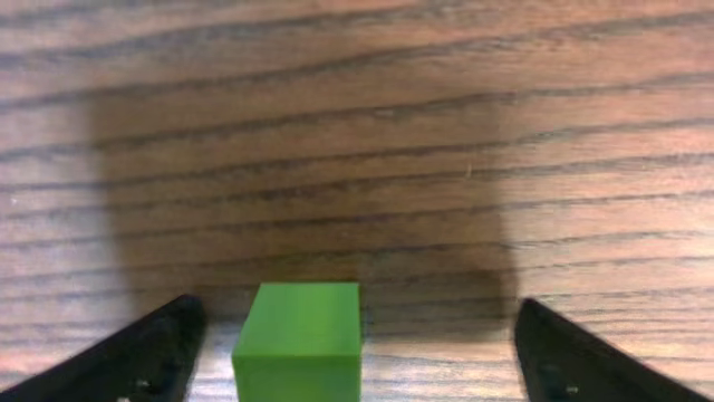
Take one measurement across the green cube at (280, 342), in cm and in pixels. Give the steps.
Physical size ≈ 2.6 cm
Edge pixels: (237, 342), (362, 342)
Size in pixels = 362 − 237 = 125 px
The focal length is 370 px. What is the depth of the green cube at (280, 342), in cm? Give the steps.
Depth = focal length × physical size / size in pixels = 370 × 2.6 / 125 = 7.7 cm
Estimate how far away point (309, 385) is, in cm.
7.4
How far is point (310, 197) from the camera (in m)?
0.095
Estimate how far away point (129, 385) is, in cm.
6.9
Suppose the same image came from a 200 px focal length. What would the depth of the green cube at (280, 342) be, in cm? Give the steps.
Depth = focal length × physical size / size in pixels = 200 × 2.6 / 125 = 4.2 cm
